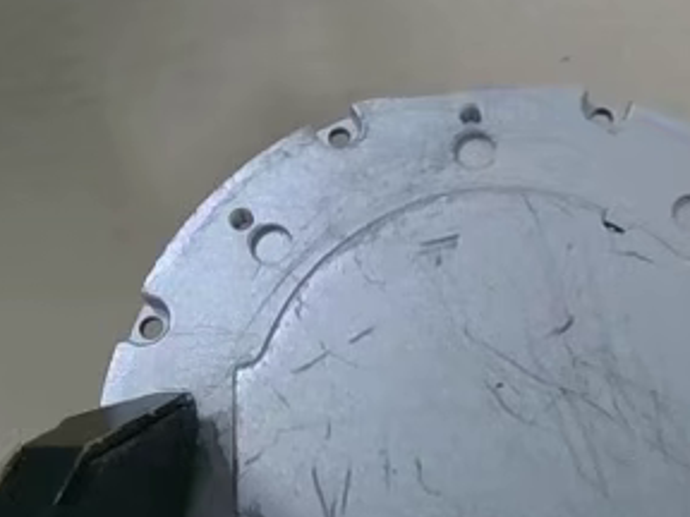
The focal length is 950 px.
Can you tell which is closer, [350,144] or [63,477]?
[63,477]

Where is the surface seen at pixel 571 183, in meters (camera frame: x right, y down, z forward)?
(0.025, -0.008, 0.103)

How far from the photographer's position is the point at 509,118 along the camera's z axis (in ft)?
0.351

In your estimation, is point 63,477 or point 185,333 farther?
point 185,333

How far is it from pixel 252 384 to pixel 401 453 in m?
0.017

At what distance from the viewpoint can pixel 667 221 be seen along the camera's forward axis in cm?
10.0

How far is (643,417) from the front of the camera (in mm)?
91

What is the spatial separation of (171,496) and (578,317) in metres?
0.044

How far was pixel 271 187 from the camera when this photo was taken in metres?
0.108

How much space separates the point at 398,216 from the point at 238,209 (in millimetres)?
19

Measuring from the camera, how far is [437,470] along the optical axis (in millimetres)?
90

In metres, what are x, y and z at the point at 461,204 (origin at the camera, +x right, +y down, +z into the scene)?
(0.012, -0.006, 0.101)

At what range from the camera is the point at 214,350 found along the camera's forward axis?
102mm

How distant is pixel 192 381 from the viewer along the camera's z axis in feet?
0.332

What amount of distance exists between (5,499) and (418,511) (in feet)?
0.123

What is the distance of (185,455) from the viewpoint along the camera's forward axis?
0.313ft

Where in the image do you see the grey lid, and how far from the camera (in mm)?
(501, 458), 90 mm
